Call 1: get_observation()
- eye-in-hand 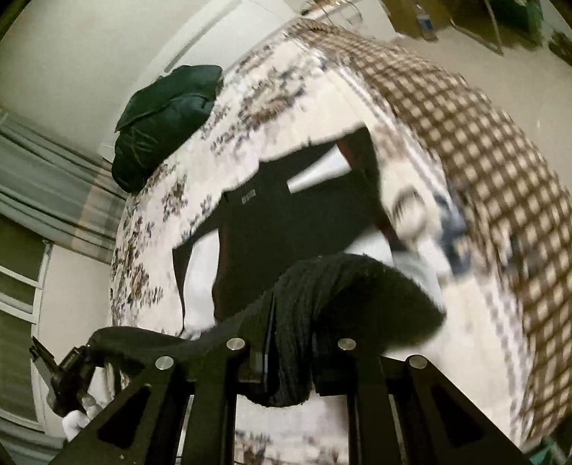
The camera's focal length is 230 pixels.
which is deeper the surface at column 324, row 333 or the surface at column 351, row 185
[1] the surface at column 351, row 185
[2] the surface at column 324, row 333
1
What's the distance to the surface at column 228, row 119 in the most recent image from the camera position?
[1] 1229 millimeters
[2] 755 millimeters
2
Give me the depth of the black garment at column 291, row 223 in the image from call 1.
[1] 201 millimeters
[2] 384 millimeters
2
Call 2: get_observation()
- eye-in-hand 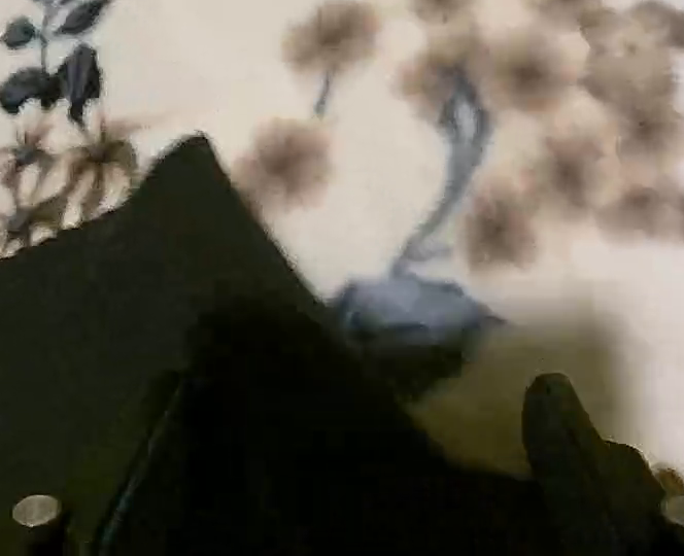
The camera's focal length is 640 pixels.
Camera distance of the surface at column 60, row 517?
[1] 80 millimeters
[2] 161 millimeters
1
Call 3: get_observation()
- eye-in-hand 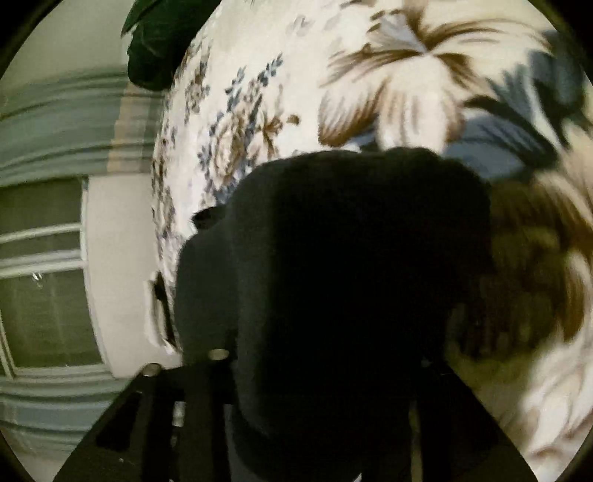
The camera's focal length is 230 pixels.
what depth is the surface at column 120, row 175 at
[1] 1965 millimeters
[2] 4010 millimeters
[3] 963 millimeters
3
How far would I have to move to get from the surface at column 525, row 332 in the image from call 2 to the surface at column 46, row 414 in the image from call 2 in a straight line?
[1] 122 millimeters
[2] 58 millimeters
1
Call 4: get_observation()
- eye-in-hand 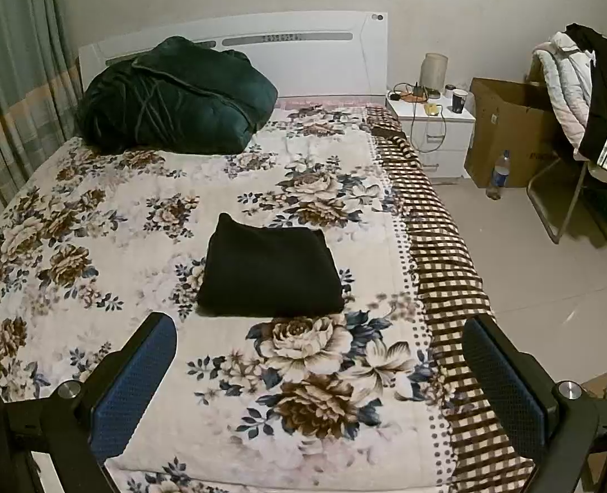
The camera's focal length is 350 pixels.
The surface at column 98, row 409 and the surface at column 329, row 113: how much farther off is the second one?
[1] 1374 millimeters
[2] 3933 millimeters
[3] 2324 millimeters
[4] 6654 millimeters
1
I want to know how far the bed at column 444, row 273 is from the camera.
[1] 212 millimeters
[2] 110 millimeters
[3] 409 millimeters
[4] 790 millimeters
4
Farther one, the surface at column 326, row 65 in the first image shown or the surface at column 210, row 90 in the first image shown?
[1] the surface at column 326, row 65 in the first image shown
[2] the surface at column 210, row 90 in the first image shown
2
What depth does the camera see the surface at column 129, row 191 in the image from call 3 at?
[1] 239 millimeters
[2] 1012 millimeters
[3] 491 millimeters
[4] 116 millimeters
2
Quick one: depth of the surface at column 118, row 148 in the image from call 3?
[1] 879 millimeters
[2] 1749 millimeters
1
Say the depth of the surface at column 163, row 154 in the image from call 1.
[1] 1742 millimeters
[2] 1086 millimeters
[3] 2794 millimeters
2
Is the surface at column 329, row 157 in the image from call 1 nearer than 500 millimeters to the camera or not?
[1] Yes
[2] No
1
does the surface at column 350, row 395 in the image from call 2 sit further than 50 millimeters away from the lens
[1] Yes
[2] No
1
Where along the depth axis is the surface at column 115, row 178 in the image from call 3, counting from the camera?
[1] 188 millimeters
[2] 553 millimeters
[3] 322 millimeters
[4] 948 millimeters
4
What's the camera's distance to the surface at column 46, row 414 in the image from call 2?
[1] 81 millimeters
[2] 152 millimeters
2
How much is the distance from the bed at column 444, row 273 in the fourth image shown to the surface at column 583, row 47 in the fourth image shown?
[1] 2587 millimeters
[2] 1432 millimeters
2
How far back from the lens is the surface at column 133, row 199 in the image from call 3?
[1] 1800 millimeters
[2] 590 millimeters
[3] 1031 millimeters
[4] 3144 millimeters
3
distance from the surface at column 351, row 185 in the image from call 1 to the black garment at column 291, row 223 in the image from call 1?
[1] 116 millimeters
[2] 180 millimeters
1
